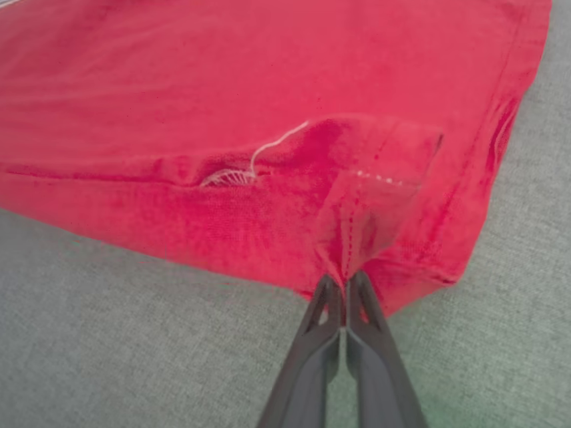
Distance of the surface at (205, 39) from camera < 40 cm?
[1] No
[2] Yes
2
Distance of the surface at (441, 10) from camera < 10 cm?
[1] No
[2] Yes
1
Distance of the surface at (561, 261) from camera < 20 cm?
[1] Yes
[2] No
1
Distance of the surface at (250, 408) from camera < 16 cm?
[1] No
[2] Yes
2
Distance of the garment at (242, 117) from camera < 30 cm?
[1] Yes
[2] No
1
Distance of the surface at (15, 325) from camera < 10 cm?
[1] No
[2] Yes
1
